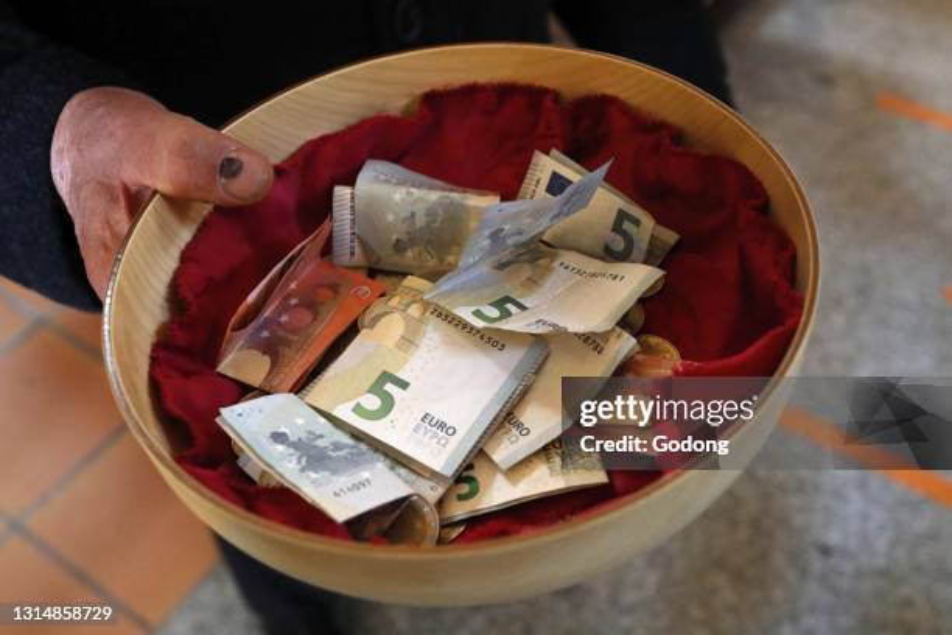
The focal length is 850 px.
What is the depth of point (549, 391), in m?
0.466
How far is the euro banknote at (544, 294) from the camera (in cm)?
49.6
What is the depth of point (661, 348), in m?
0.492
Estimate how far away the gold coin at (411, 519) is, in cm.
42.2
